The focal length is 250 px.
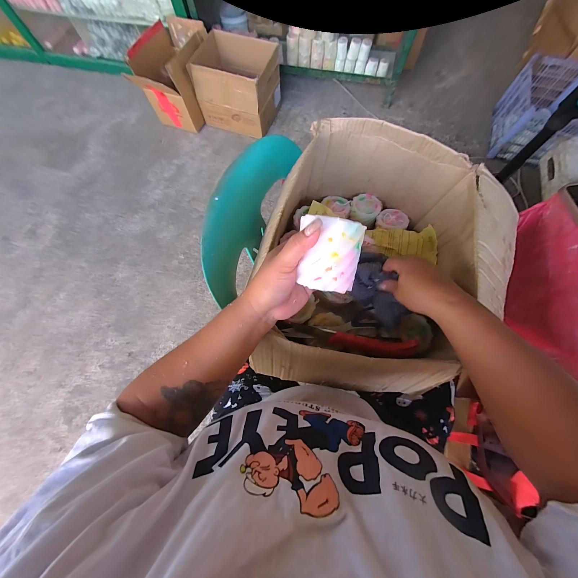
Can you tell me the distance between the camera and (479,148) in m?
1.438

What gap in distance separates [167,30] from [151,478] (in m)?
2.094

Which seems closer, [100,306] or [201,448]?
[201,448]

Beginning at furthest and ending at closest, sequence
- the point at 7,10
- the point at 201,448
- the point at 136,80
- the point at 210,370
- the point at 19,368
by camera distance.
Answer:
1. the point at 7,10
2. the point at 136,80
3. the point at 19,368
4. the point at 210,370
5. the point at 201,448

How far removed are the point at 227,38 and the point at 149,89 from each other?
519mm

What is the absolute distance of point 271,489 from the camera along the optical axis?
0.564ft

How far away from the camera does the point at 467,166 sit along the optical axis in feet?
1.303

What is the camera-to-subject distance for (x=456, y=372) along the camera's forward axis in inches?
12.51

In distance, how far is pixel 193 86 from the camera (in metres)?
1.342

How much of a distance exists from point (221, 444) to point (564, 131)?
1.899 m

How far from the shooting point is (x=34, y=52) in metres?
1.720

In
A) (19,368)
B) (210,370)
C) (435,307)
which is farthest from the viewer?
(19,368)

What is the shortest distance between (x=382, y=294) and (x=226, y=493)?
12.64 inches

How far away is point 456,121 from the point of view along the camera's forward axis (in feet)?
4.856

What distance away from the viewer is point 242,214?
0.441m

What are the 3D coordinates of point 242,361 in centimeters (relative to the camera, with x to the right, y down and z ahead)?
(-5.5, 8.6, 28.8)

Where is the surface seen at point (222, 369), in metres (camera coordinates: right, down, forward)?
(-0.075, 0.090, 0.274)

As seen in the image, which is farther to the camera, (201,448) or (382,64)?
(382,64)

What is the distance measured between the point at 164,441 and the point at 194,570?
111 mm

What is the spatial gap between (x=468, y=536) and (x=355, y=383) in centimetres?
23.0

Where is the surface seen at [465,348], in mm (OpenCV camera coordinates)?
(197, 66, 273)

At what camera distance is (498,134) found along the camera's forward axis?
1354 mm

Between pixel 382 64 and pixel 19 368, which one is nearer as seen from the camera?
pixel 19 368
